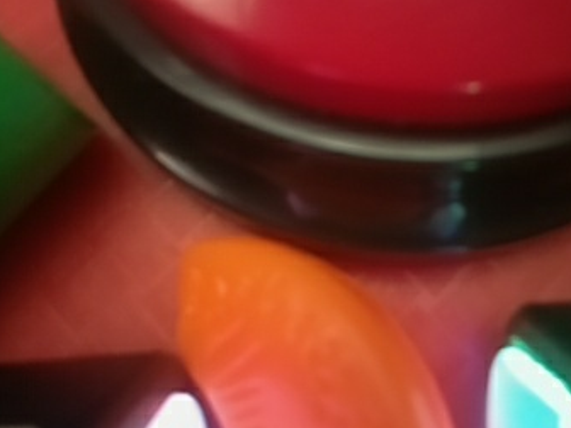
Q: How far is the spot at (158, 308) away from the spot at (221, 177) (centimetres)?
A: About 1.8 centimetres
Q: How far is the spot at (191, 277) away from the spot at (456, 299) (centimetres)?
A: About 3.2 centimetres
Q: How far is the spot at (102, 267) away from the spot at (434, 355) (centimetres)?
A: About 4.1 centimetres
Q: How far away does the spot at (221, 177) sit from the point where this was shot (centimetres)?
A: About 6.2 centimetres
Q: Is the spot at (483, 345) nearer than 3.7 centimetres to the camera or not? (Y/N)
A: N
